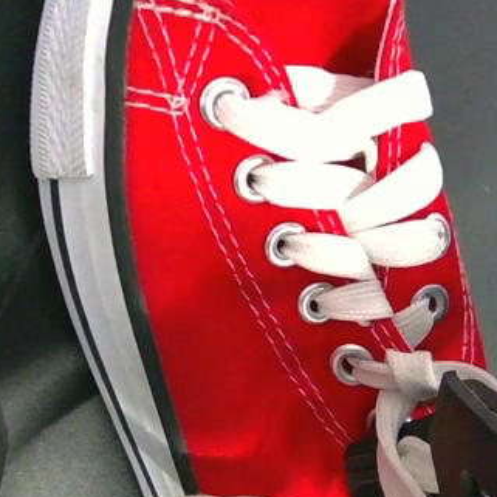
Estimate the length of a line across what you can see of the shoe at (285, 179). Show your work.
Physical size ≈ 8.4 cm
Endpoints: (47, 231), (434, 148)
Size in the image = √((434 − 47)² + (231 − 148)²) = 396 px
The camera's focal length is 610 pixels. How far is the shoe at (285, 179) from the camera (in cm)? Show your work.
Depth = focal length × physical size ÷ size in the image = 610 × 8.4 ÷ 396 = 12.9 cm
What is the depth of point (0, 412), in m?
0.095
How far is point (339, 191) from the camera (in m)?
0.126
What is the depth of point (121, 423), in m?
0.130
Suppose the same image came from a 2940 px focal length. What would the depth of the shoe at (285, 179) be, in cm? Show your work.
Depth = focal length × physical size ÷ size in the image = 2940 × 8.4 ÷ 396 = 62.4 cm
